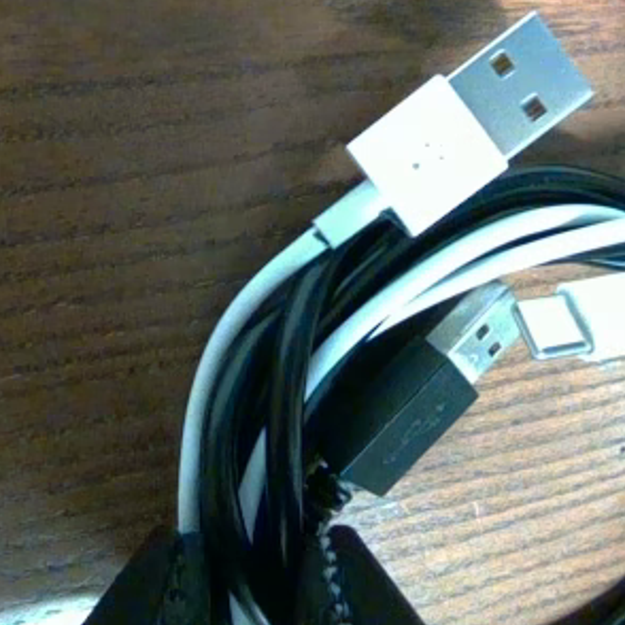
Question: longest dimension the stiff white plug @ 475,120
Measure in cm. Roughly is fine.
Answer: Around 3 centimetres, longest side.

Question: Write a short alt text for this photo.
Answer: Black and white USB cables lie bundled together on a wooden surface.

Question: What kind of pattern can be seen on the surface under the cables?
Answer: Wood grain lines

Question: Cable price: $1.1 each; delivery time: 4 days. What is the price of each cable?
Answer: $1.1

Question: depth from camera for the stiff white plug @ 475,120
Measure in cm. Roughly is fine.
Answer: About 8 centimetres from the camera.

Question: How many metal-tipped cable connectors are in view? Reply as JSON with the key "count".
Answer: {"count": 3}

